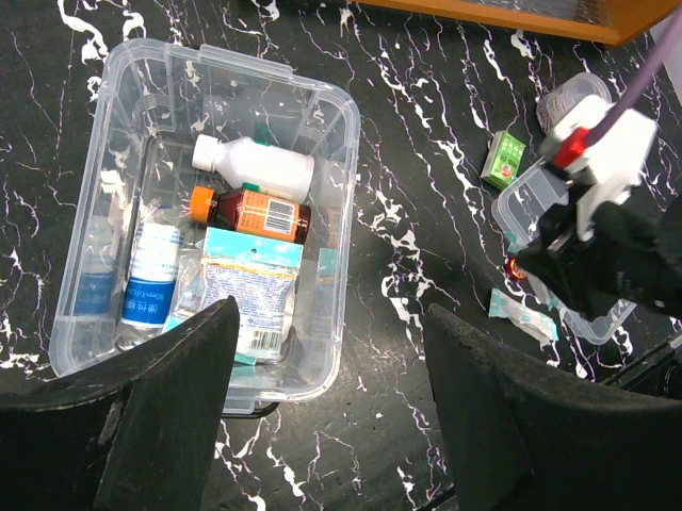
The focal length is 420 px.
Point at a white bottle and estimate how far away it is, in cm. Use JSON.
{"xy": [245, 160], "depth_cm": 34.8}
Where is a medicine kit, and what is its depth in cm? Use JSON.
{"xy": [218, 178], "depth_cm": 38.0}
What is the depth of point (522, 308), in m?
0.457
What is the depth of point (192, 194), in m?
0.341
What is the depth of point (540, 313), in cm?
46.6
